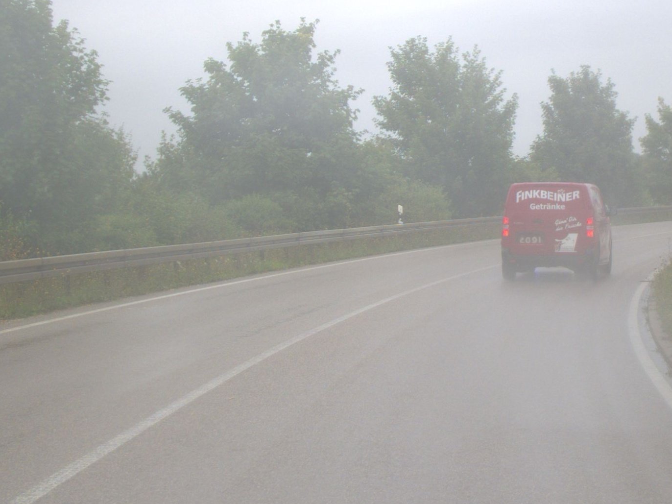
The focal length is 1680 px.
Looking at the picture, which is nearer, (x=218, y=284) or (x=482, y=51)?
(x=218, y=284)

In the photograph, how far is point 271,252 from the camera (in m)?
37.6

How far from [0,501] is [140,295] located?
18539 millimetres

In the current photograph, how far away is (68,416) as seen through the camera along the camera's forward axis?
12.1 metres

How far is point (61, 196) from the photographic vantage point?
3113 cm

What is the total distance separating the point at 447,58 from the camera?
66978mm

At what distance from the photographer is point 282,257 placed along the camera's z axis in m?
36.6

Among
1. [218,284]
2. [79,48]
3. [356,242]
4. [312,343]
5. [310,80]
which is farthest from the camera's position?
[310,80]

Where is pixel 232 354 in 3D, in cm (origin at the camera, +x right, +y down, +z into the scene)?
(-104, 102, 1689)

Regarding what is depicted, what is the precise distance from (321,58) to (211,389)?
37.8 meters

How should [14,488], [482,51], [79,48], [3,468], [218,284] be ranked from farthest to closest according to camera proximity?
[482,51] > [79,48] > [218,284] > [3,468] > [14,488]

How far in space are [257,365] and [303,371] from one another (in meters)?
0.45

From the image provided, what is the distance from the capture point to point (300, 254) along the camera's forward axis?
39277 mm

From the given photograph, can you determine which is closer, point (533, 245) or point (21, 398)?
point (21, 398)

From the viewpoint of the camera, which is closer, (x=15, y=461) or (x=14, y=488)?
(x=14, y=488)

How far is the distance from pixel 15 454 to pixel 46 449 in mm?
246

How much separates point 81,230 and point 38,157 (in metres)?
6.06

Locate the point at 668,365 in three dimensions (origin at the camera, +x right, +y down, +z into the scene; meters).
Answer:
(3.21, 1.09, 16.14)

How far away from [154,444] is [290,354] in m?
6.26

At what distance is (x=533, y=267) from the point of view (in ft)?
104

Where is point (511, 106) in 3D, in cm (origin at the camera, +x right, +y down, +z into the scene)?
(721, -595, 6865)

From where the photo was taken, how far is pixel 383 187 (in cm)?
5012

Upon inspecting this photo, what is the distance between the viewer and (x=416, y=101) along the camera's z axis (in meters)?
69.3
